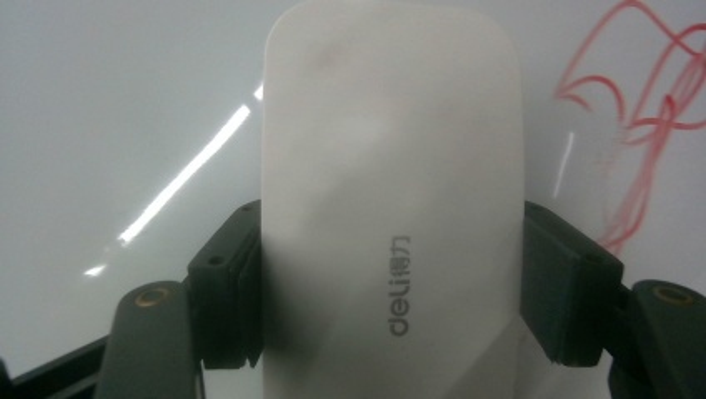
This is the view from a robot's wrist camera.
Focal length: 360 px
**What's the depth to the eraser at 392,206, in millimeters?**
78 millimeters

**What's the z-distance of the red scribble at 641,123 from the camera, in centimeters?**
12.2 centimeters

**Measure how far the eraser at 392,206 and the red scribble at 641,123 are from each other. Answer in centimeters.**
10.4 centimeters

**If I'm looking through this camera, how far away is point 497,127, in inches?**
3.1 inches

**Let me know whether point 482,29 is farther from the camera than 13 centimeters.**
No

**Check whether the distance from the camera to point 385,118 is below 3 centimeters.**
No

